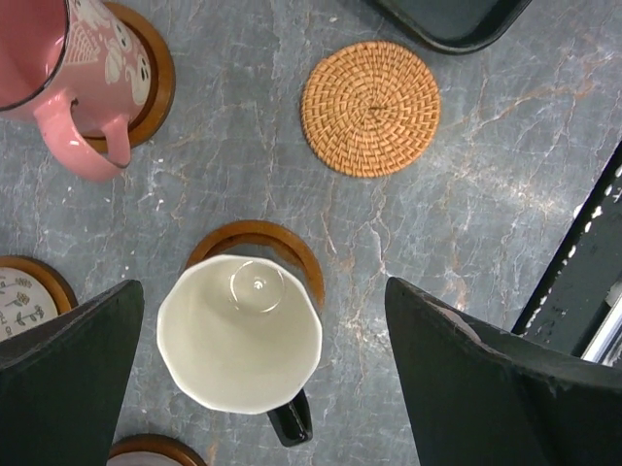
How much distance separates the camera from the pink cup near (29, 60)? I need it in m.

0.29 m from the camera.

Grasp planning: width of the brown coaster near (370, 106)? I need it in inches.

It's about 4 in across.

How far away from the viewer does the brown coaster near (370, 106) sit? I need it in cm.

Roughly 30 cm from the viewpoint.

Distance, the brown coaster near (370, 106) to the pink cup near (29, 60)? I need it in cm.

About 24 cm.

